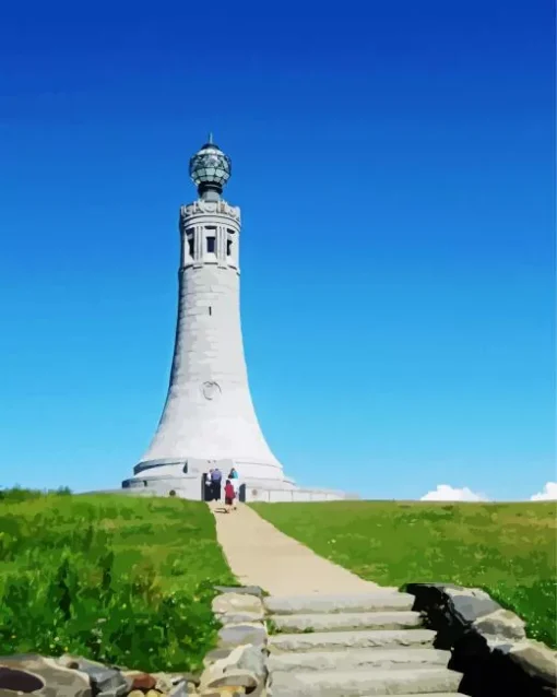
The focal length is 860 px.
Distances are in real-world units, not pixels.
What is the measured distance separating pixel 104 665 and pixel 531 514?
23.4 meters

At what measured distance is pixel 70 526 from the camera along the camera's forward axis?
2247 cm

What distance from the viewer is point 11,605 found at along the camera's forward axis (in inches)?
355

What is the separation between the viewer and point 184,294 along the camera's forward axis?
6022 cm

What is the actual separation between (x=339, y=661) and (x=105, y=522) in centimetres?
1625

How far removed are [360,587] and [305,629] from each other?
3.47 metres

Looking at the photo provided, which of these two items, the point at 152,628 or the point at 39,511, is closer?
the point at 152,628

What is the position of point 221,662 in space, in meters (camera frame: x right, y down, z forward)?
(-0.58, 3.17, 8.70)

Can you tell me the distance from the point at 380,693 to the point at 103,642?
301 cm

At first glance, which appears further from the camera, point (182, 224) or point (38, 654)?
point (182, 224)

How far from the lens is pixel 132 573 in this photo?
42.6 feet

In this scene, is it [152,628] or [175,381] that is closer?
[152,628]

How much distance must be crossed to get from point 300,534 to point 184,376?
3666cm

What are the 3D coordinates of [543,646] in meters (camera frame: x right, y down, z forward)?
(2.76, 3.10, 8.98)

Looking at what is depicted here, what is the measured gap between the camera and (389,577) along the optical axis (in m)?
15.0

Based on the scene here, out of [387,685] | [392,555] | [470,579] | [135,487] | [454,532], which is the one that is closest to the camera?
[387,685]

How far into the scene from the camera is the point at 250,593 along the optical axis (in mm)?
11047

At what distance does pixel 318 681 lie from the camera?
9156mm

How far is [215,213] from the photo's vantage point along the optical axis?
198 feet

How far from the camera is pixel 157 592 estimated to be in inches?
399

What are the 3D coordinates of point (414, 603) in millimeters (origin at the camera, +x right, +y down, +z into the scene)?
(1779, 3337, 11289)

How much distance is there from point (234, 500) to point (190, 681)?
2945 cm

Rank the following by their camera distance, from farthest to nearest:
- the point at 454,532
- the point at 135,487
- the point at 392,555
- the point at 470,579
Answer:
the point at 135,487 → the point at 454,532 → the point at 392,555 → the point at 470,579
